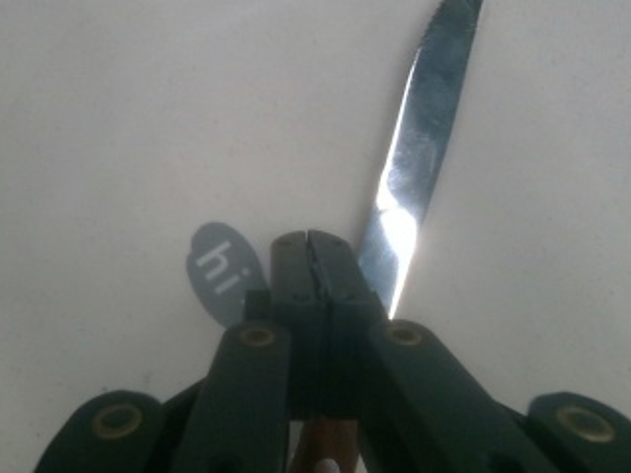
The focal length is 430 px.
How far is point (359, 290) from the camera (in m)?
0.078
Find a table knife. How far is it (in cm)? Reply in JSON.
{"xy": [411, 162], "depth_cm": 12.2}
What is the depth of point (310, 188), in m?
0.121
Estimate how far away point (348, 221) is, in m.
0.120
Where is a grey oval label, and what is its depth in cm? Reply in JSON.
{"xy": [223, 272], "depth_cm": 11.7}
